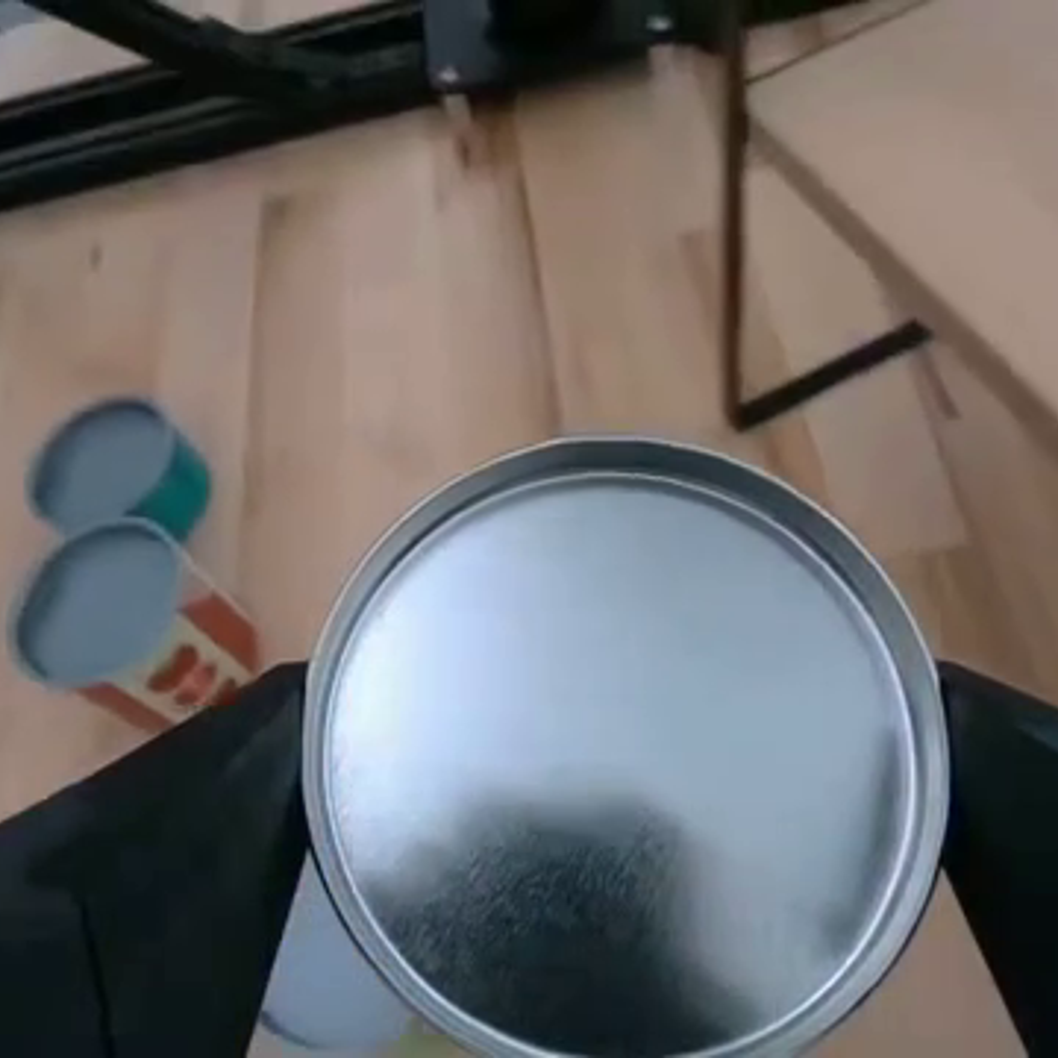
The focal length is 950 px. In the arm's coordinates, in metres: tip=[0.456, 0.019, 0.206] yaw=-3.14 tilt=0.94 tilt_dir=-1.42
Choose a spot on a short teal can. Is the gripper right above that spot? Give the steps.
Short teal can: pixel (119, 468)
Going straight down, the gripper lands at: (621, 695)
Offset right in the picture ≈ -0.218 m
Offset up in the picture ≈ 0.187 m
Picture right, in the arm's axes = (cos(yaw), sin(yaw)) = (cos(-3.14), sin(-3.14)) = (-1.000, -0.002)
Picture up, in the arm's axes = (-sin(yaw), cos(yaw)) = (0.002, -1.000)
Move = offset right × picture right + offset up × picture up = -0.218 × (-1.000, -0.002) + 0.187 × (0.002, -1.000) = (0.218, -0.187) m
New position = tip + move = (0.456, 0.019) + (0.218, -0.187) = (0.674, -0.168) m
Distance to move = √(0.218² + (-0.187)²) = 0.287 m
Lined up (within 0.02 m)? 0.287 ≥ 0.02, so no
